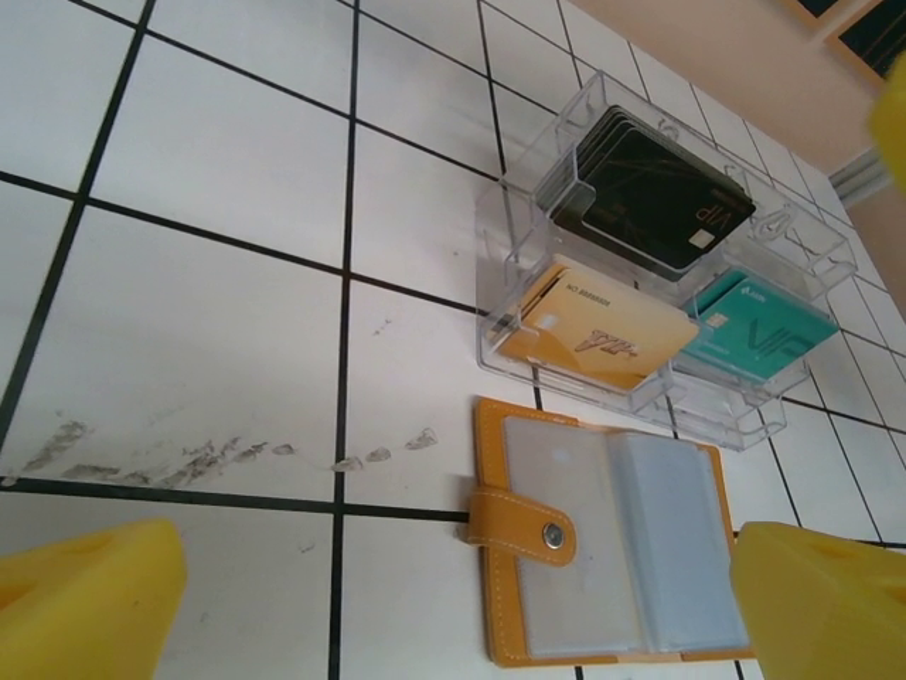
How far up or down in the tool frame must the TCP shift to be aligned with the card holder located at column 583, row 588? Down: 0.113 meters
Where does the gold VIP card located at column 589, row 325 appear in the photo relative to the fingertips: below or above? Above
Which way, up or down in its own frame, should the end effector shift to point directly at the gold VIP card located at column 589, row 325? Down
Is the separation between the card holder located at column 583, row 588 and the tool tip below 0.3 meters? Yes
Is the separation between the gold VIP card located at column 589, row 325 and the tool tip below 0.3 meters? Yes
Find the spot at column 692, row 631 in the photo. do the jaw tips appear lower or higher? Higher
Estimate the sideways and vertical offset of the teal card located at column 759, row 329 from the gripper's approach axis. Right: 0.166 meters, then down: 0.055 meters
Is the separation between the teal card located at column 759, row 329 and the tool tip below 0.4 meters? Yes
